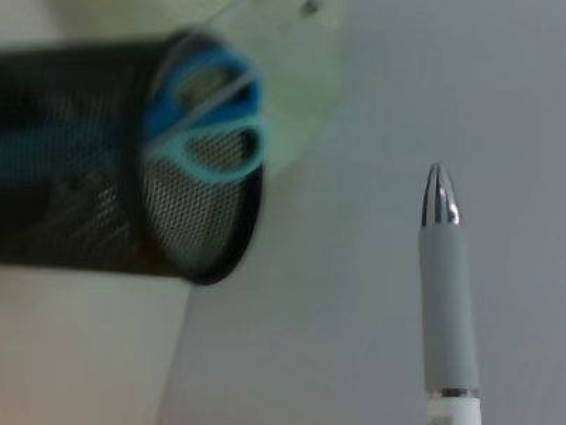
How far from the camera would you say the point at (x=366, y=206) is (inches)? That's 18.2in.
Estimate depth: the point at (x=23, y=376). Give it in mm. 350mm, roughly.
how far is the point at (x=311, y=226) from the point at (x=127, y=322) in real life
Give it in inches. About 4.5in apart.
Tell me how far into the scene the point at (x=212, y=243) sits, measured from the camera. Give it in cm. About 30.3cm from the camera.
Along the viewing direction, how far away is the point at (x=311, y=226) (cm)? Somewhere near 47.0cm.
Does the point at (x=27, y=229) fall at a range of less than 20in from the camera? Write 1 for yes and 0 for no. 1
